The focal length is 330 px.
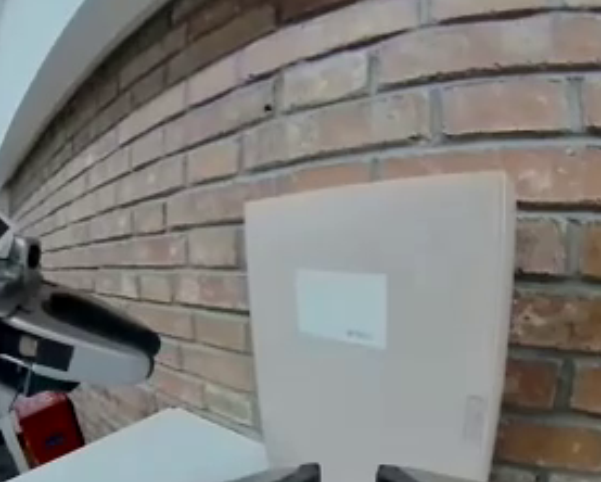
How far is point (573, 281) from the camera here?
21.3cm

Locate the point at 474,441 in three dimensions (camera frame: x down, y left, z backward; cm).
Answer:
(13.6, -11.9, -17.9)

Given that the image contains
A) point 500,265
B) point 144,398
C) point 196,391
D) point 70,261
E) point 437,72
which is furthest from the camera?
point 70,261

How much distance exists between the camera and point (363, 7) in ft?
1.090

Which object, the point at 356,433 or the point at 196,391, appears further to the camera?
the point at 196,391

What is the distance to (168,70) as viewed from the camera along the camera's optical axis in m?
0.550

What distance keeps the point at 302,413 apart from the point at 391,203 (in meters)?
0.213

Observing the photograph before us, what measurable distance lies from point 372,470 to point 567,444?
185 mm

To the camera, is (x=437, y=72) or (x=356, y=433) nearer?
(x=356, y=433)

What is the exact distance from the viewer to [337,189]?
0.261m

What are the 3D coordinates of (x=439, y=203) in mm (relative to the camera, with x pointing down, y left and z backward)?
(-27, -89, -204)

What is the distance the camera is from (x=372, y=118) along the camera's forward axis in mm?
326

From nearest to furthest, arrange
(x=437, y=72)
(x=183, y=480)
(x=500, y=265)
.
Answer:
1. (x=500, y=265)
2. (x=437, y=72)
3. (x=183, y=480)

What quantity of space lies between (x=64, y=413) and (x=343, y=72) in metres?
1.427

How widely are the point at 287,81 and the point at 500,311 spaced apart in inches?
13.57

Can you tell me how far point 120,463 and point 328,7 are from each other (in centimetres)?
64.6

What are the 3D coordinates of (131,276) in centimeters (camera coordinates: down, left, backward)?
(6.1, 33.8, -63.2)

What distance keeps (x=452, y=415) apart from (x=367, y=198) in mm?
169

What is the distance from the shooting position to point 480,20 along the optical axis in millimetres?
261

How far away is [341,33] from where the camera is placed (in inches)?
13.68

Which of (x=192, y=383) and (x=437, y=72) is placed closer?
(x=437, y=72)

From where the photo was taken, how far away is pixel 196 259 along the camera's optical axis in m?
0.496

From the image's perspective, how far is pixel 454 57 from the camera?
10.88 inches
